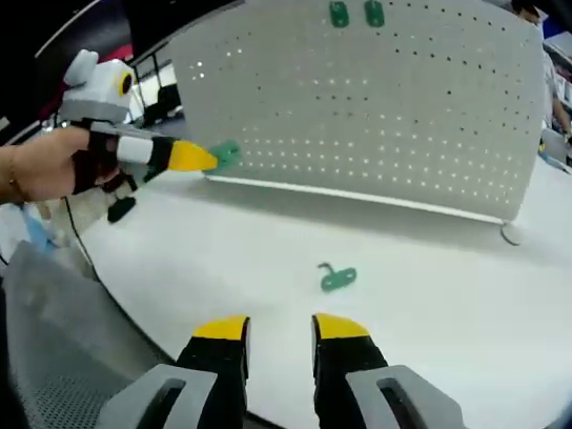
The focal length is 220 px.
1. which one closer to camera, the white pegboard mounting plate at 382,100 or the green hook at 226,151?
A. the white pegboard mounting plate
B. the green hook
B.
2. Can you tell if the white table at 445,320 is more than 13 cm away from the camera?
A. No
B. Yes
B.
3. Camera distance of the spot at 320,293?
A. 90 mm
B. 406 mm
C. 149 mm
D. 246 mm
D.
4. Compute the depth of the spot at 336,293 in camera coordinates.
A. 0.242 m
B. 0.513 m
A.
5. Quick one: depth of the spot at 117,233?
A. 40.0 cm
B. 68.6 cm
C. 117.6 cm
A.
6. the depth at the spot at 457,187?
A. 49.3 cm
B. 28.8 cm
B.
